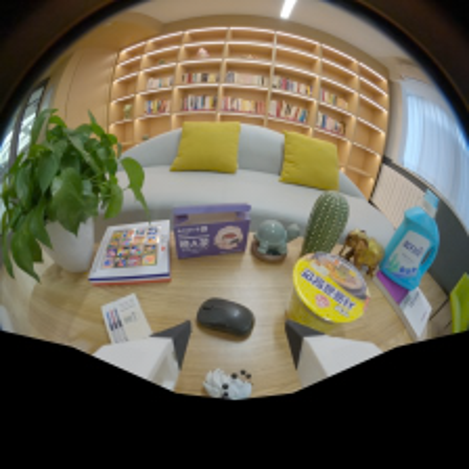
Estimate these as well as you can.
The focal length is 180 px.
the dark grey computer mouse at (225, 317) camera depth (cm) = 26
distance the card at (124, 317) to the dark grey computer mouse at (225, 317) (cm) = 17
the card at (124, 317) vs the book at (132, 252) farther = book
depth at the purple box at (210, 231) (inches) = 15
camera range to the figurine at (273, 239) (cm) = 39
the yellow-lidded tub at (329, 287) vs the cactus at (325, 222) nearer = yellow-lidded tub
